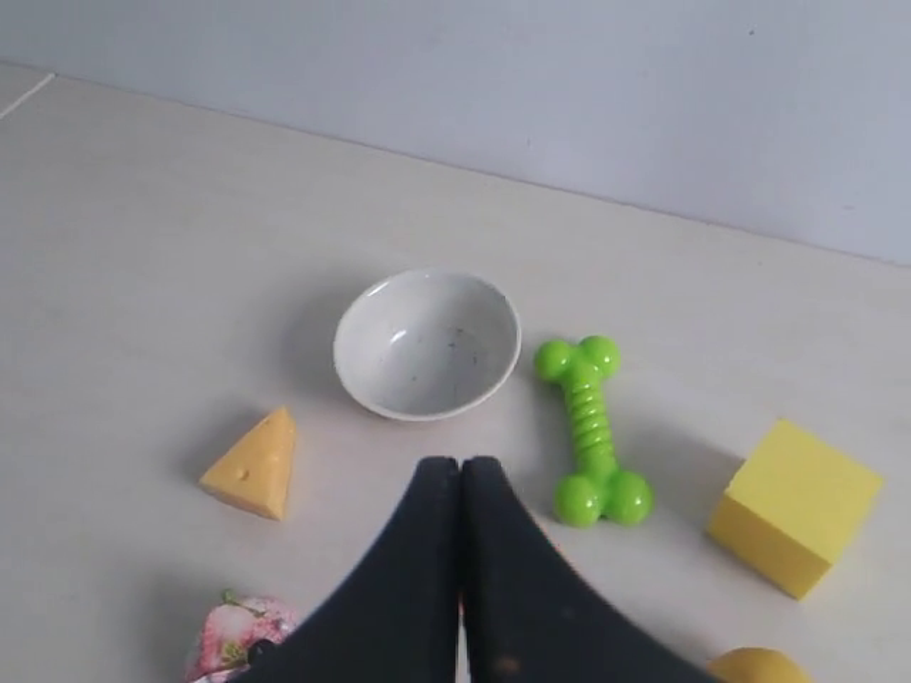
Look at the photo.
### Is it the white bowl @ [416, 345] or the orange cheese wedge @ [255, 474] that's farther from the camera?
The white bowl.

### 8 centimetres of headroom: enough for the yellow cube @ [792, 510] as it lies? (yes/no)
Yes.

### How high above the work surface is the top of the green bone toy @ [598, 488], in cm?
~3.1 centimetres.

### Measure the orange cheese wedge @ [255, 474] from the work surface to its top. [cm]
~3.5 centimetres.

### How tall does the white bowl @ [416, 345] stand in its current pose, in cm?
~5.3 centimetres.

